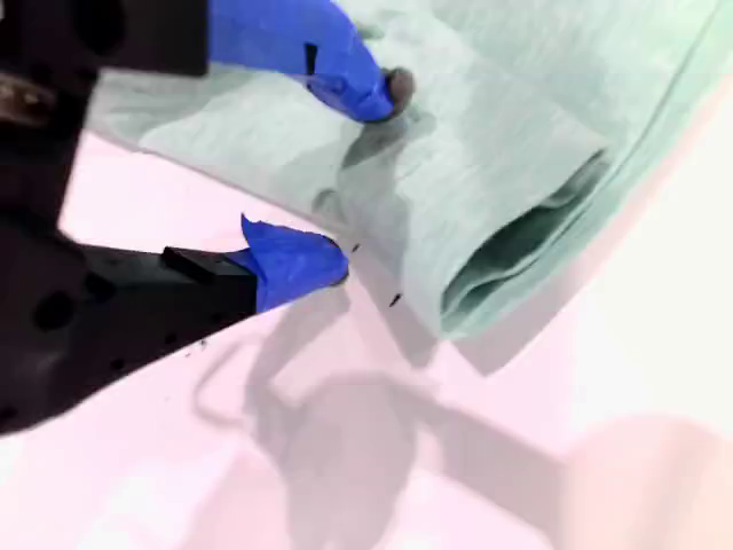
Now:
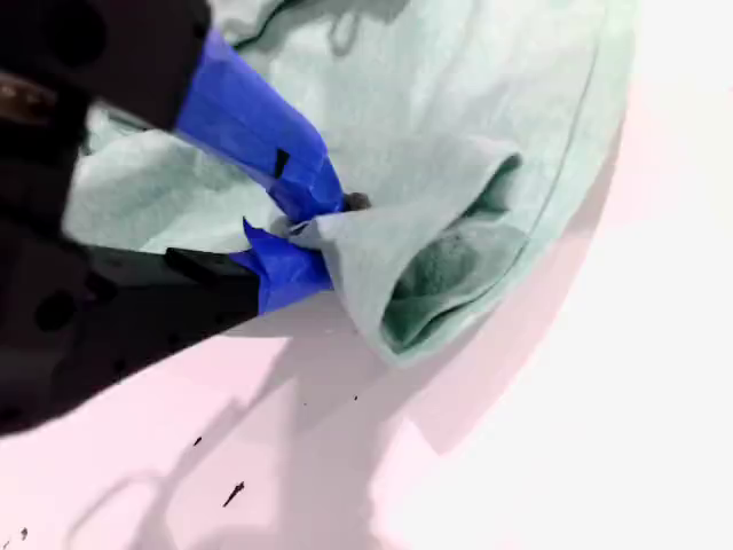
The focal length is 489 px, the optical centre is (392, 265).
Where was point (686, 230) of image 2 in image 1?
out of view
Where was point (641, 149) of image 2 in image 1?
out of view
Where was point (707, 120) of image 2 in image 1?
out of view
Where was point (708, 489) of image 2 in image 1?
out of view
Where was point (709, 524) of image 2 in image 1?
out of view
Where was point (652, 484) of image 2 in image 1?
out of view
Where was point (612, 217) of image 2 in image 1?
out of view
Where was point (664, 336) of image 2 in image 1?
out of view
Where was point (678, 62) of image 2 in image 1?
out of view
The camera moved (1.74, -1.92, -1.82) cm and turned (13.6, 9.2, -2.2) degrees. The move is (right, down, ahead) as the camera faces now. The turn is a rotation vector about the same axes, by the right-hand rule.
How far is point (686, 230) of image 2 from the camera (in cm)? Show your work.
In image 1: out of view, so can't triangulate
Depth by eye ~ 14.2 cm
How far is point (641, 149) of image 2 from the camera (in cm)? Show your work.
In image 1: out of view, so can't triangulate
Depth by eye ~ 15.4 cm
